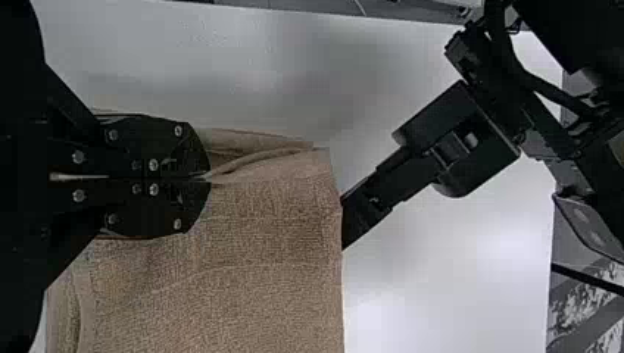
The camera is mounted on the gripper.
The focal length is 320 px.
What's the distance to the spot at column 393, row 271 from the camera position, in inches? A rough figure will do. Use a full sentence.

Along the camera's viewing axis, the spot at column 393, row 271 is 13 in out.

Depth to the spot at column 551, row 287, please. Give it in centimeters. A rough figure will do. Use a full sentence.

The depth of the spot at column 551, row 287 is 240 cm.

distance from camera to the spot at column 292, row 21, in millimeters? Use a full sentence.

The spot at column 292, row 21 has a depth from the camera of 244 mm.

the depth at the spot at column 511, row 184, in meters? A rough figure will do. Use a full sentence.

From the lens, the spot at column 511, row 184 is about 0.42 m away.

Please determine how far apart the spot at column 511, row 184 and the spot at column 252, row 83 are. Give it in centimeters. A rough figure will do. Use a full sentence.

The distance from the spot at column 511, row 184 to the spot at column 252, row 83 is 36 cm.

